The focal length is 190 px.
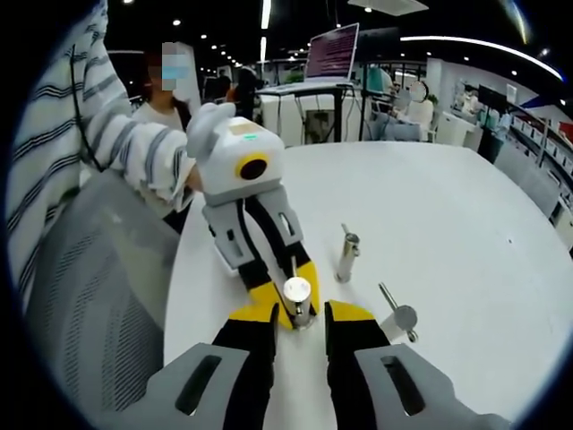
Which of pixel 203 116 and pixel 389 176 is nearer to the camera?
pixel 203 116

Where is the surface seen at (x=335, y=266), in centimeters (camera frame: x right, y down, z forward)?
(4.5, 5.5, 21.1)

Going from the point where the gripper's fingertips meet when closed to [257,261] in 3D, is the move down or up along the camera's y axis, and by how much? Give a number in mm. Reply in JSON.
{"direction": "up", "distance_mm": 26}

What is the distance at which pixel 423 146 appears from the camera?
1.785 ft

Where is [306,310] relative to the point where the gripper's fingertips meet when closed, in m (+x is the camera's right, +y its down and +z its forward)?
(0.004, 0.008, 0.007)

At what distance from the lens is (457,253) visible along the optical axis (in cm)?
20.2

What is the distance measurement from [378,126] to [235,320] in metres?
2.177

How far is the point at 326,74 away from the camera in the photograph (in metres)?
0.550

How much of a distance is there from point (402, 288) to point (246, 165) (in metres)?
0.201

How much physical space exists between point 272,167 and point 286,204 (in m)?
0.048

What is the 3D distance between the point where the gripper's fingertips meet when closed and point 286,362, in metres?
0.066

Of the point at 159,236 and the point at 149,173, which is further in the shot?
the point at 159,236

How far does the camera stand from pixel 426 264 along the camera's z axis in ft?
0.649

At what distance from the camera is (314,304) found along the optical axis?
159 millimetres

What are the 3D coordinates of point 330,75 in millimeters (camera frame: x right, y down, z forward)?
(125, -512, 529)

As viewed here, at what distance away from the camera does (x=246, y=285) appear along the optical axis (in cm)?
14.4

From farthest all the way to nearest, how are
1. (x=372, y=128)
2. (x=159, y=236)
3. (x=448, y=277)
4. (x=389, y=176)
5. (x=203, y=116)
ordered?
(x=372, y=128) → (x=389, y=176) → (x=159, y=236) → (x=448, y=277) → (x=203, y=116)

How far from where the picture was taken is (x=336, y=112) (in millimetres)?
724

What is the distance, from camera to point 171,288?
0.188 meters

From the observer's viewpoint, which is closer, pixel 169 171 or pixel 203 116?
pixel 203 116

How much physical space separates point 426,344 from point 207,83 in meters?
5.405

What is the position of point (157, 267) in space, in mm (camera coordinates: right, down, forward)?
(-188, 65, 201)

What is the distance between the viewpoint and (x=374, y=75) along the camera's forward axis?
4.179ft

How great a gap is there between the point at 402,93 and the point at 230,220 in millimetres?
2745

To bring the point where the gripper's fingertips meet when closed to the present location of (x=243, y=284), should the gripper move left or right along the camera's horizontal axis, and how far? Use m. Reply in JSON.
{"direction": "left", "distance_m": 0.063}

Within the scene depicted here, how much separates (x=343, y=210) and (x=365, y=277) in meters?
0.119

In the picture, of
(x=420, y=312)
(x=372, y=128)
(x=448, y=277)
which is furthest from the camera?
(x=372, y=128)
